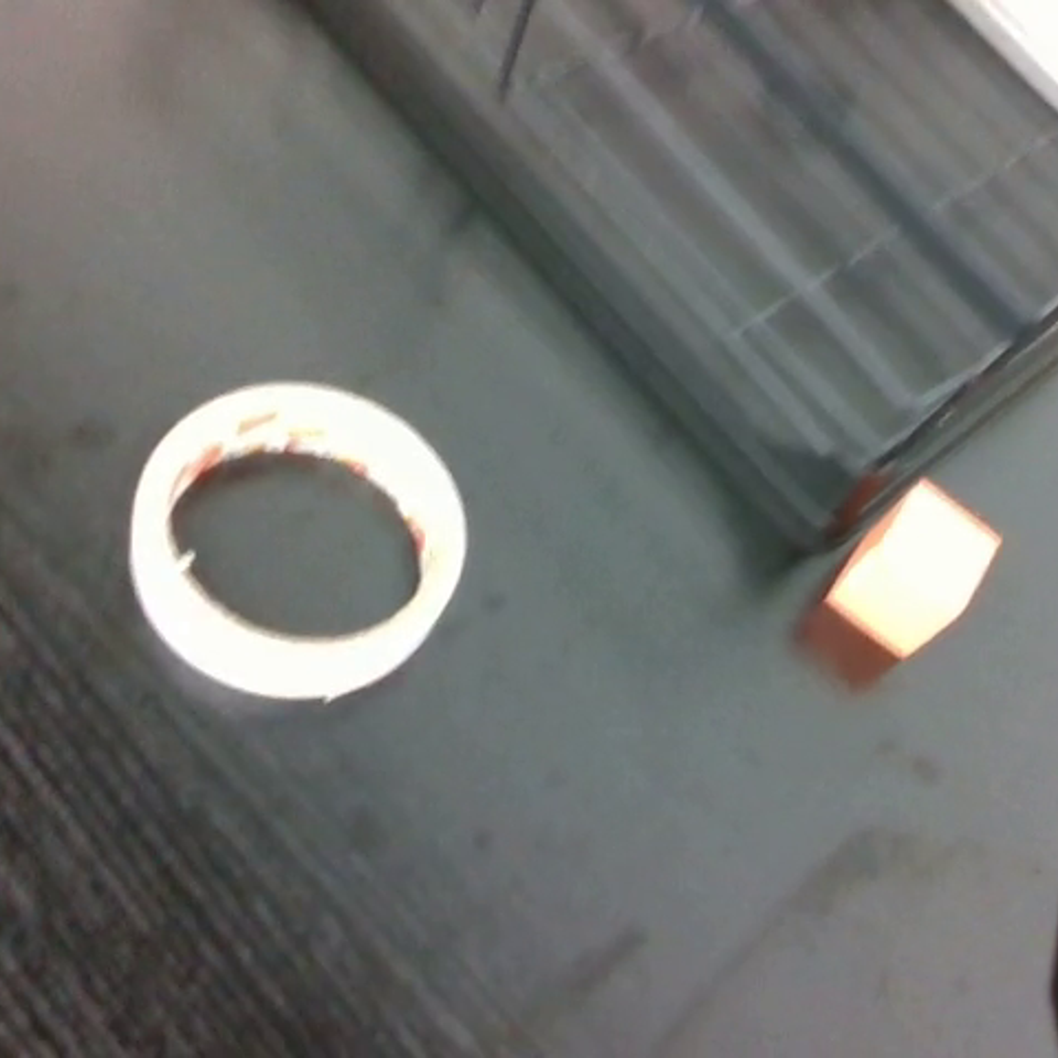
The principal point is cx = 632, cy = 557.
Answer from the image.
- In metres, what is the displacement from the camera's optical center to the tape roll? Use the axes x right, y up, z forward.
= (-0.109, 0.044, 0.417)
